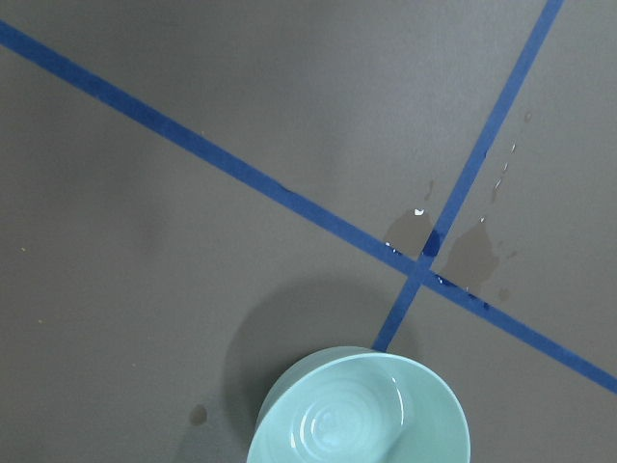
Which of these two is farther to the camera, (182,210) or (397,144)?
(397,144)

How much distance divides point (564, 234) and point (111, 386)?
0.940ft

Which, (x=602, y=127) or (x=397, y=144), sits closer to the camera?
(x=397, y=144)

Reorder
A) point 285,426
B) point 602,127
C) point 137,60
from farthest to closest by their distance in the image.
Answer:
1. point 602,127
2. point 285,426
3. point 137,60

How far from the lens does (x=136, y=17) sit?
224 millimetres

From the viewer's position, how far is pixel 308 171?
0.250m

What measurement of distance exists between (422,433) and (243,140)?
7.73 inches

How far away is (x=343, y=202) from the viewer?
0.256m

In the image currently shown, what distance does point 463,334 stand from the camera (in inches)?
11.03

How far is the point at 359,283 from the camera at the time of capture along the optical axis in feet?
0.860

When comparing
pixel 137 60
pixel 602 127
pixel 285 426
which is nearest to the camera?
pixel 137 60

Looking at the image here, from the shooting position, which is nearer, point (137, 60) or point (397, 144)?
point (137, 60)

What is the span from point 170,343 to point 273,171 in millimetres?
109

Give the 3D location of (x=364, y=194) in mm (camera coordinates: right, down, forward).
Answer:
(33, -23, 258)

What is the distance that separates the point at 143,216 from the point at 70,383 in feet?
0.311

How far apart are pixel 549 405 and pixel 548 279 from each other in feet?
0.283

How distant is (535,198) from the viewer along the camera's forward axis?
282 mm

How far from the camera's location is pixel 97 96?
0.224m

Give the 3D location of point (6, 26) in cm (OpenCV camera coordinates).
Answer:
(-14.4, -9.9, 21.2)

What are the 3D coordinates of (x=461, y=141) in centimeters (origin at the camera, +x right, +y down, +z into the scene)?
(9.1, -5.5, 26.8)

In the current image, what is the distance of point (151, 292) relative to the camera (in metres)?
0.237

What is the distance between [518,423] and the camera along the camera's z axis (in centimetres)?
29.4

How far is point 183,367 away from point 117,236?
0.079 meters
